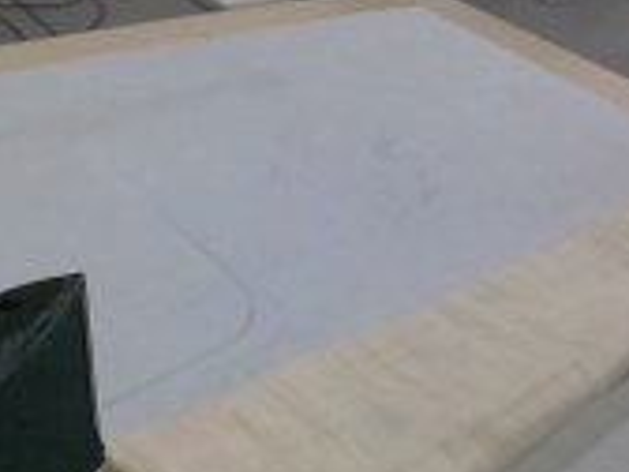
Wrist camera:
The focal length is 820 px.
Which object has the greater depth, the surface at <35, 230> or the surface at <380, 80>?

surface at <380, 80>

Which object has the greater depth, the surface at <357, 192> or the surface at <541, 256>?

surface at <357, 192>

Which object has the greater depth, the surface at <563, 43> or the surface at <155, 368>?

surface at <563, 43>

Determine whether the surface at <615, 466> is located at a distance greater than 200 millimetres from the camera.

yes

